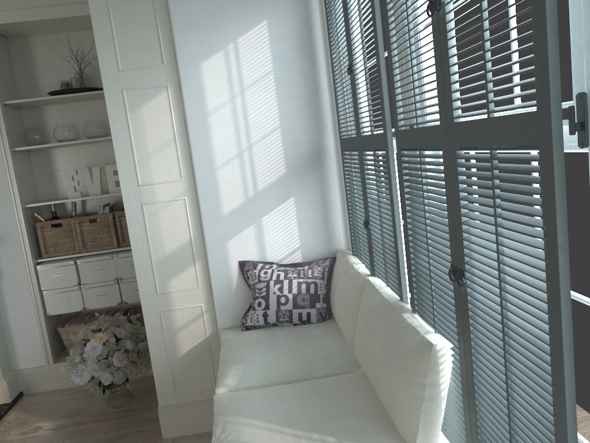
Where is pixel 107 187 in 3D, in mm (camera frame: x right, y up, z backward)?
(-1486, 272, -4047)

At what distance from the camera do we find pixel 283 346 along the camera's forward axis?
241 cm

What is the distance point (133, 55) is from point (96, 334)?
1755mm

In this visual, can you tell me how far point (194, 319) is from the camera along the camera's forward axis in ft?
9.49

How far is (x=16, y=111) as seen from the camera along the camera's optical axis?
383 centimetres

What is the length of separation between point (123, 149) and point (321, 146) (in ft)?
3.50

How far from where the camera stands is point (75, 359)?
3279 mm

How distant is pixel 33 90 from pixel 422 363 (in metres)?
3.66

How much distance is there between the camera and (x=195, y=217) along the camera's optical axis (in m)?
2.82

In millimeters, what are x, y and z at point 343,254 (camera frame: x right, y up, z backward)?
(262, -175, -2752)

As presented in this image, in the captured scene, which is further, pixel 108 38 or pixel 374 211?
pixel 108 38

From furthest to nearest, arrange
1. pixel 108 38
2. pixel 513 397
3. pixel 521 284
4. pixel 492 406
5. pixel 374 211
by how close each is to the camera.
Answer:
pixel 108 38
pixel 374 211
pixel 492 406
pixel 513 397
pixel 521 284

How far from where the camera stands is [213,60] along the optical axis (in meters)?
2.68

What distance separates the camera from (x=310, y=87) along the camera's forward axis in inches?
108

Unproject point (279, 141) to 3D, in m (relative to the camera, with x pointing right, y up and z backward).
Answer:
(-0.08, 0.43, -2.77)

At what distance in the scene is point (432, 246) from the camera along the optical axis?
4.88 ft

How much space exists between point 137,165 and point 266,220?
2.47 ft

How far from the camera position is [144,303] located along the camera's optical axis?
2.85 m

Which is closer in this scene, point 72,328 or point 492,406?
point 492,406

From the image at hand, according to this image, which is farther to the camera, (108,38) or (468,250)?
(108,38)

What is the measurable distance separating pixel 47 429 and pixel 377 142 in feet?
9.21

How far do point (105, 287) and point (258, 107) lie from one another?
75.5 inches

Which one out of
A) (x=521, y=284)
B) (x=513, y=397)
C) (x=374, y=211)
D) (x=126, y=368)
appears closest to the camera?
(x=521, y=284)
